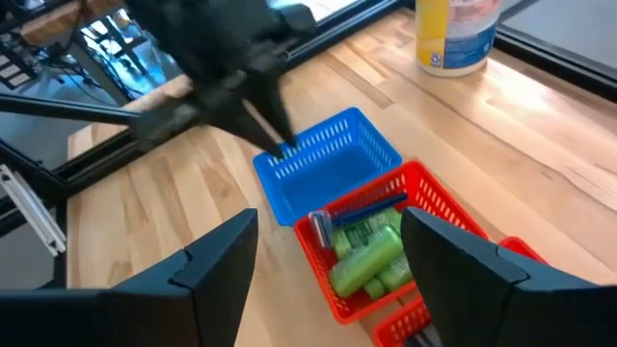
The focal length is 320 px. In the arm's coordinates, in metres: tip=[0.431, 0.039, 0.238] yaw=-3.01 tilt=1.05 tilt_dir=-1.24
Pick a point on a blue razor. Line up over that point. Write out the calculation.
Blue razor: pixel (361, 213)
Spot straight below the gripper: (401, 345)
Gap right in the image ≈ -0.019 m
Gap up in the image ≈ 0.126 m
Image right, in the arm's axes = (cos(yaw), sin(yaw)) = (cos(-3.01), sin(-3.01)) = (-0.991, -0.131)
Image up, in the arm's axes = (-sin(yaw), cos(yaw)) = (0.131, -0.991)
Move = gap right · image right + gap up · image up = -0.019 · (-0.991, -0.131) + 0.126 · (0.131, -0.991) = (0.035, -0.122) m
Goal = tip + move = (0.431, 0.039) + (0.035, -0.122) = (0.466, -0.083) m
Distance to move = √(0.035² + (-0.122)²) = 0.127 m
Lined up to begin with (within 0.02 m)? 0.127 ≥ 0.02, so no
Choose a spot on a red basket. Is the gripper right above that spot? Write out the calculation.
Red basket: pixel (332, 295)
Spot straight below the gripper: (401, 345)
Gap right in the image ≈ -0.051 m
Gap up in the image ≈ 0.035 m
Image right, in the arm's axes = (cos(yaw), sin(yaw)) = (cos(-3.01), sin(-3.01)) = (-0.991, -0.131)
Image up, in the arm's axes = (-sin(yaw), cos(yaw)) = (0.131, -0.991)
Move = gap right · image right + gap up · image up = -0.051 · (-0.991, -0.131) + 0.035 · (0.131, -0.991) = (0.055, -0.028) m
Goal = tip + move = (0.431, 0.039) + (0.055, -0.028) = (0.486, 0.011) m
Distance to move = √(0.055² + (-0.028)²) = 0.062 m
Lined up (within 0.02 m)? 0.062 ≥ 0.02, so no
